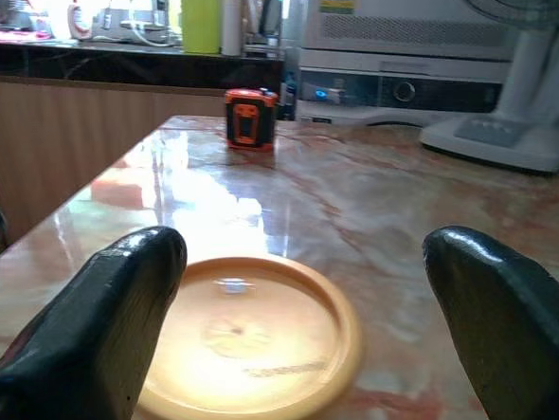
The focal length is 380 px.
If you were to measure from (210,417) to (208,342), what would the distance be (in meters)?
0.048

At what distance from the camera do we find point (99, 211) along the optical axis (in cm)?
41.8

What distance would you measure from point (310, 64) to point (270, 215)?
2.334 ft

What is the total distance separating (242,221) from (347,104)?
28.14 inches

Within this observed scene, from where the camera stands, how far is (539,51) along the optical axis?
0.680 metres

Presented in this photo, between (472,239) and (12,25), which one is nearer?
(472,239)

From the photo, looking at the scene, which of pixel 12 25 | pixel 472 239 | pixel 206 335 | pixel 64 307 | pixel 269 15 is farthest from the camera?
pixel 12 25

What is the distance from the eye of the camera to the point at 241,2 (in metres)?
1.065

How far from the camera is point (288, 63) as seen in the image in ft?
3.663

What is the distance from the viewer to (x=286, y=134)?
2.501 ft

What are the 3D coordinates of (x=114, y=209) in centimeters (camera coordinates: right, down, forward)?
(-18.7, -0.1, 42.5)

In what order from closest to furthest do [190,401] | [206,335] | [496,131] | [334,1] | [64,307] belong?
[64,307]
[190,401]
[206,335]
[496,131]
[334,1]

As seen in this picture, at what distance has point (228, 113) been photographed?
62.6cm

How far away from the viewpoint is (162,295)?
0.295ft

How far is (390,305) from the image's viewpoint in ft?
0.992

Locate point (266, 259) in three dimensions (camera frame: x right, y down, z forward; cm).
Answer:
(-0.8, 3.2, 24.6)

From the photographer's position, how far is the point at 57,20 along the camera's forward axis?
1472 millimetres

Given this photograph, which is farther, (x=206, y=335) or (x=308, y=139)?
(x=308, y=139)

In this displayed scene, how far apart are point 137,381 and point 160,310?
17mm

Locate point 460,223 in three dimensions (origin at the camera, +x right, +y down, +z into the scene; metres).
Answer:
(0.209, 0.015, 0.443)

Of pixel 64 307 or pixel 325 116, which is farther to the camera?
pixel 325 116

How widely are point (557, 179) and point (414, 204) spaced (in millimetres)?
305

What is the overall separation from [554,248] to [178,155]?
51.0 centimetres
